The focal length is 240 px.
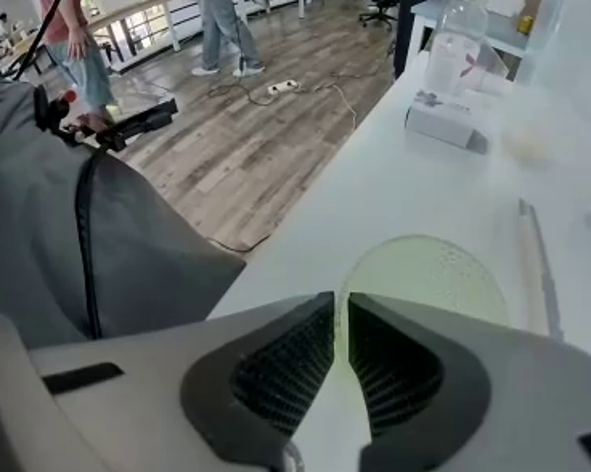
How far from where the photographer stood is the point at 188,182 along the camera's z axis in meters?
1.30

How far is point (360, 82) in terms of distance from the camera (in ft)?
5.44

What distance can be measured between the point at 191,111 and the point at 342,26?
2413mm

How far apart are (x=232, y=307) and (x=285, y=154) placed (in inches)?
48.06

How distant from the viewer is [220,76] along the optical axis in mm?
1885

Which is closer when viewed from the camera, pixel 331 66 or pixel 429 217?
pixel 429 217

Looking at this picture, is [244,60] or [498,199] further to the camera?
[244,60]

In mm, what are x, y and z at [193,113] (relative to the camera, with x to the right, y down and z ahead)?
(-785, -866, 1622)

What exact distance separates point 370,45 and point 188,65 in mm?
1992

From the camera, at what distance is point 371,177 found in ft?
0.81

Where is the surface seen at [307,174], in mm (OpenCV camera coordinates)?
(58, -317, 1231)

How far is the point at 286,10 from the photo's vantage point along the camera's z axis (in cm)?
302.2

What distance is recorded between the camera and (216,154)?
137.6 cm

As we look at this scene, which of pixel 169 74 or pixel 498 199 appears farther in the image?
pixel 169 74

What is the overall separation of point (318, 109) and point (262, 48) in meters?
1.40

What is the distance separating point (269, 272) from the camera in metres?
0.21

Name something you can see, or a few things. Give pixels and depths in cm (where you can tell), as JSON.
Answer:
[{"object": "cup", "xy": [427, 267]}, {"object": "table", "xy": [354, 177], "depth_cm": 24.9}]

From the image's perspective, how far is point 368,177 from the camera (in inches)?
9.72
